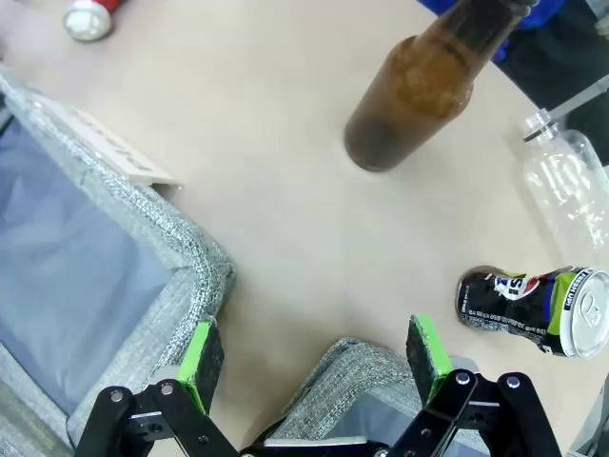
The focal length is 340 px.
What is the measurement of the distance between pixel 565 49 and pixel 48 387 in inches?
38.26

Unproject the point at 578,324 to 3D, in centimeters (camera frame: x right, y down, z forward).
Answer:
(15.5, 5.0, 14.7)

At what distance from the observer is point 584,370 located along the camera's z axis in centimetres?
28.8

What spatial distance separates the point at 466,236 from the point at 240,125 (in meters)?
0.214

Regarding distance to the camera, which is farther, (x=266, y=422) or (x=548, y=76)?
(x=548, y=76)

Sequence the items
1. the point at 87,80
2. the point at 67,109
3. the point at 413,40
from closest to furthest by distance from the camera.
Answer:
1. the point at 413,40
2. the point at 67,109
3. the point at 87,80

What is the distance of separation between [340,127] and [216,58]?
12.5 centimetres

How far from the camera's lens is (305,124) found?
27.1 cm

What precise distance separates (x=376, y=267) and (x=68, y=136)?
22.9 centimetres

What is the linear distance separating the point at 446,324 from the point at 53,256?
0.327m

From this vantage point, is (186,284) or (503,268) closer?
(186,284)

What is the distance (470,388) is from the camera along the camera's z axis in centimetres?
9.0

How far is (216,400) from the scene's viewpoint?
0.234m

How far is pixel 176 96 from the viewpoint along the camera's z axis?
0.849ft

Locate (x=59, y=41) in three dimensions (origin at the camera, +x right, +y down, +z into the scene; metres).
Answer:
(-0.253, -0.201, 0.247)

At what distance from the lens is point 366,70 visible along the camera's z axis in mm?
287

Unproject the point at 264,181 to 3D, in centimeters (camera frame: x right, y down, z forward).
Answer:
(-3.2, -4.2, 26.0)

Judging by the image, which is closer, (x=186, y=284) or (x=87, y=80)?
(x=186, y=284)

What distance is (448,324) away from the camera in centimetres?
26.8

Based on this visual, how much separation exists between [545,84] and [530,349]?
2.261 ft

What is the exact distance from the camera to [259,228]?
256 mm

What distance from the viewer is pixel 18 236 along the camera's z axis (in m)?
0.216

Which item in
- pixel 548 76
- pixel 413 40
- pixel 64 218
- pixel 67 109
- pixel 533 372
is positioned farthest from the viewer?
pixel 548 76
